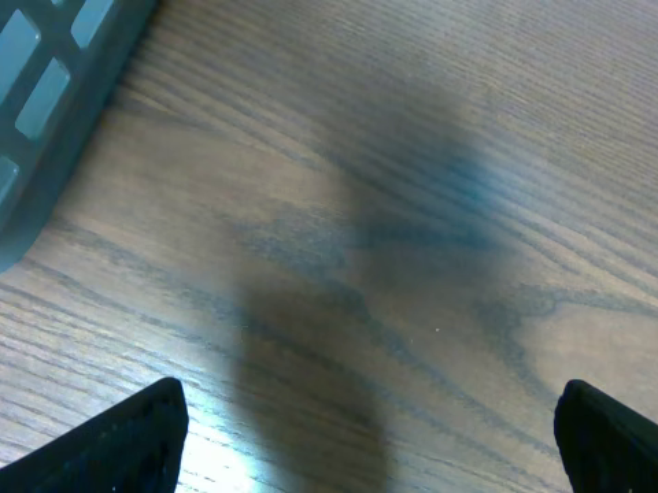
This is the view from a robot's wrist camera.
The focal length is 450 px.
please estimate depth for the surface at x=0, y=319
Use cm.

Approx. 18.1 cm.

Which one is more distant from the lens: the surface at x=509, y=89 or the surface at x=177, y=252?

The surface at x=509, y=89.

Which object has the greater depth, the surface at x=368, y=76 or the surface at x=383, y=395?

The surface at x=368, y=76.

